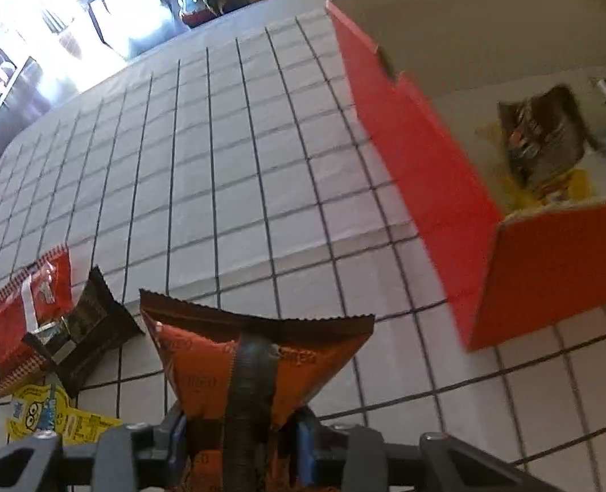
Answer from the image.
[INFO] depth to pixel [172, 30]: 8.4 feet.
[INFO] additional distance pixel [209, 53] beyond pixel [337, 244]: 0.6 feet.
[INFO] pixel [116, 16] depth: 9.9 feet.
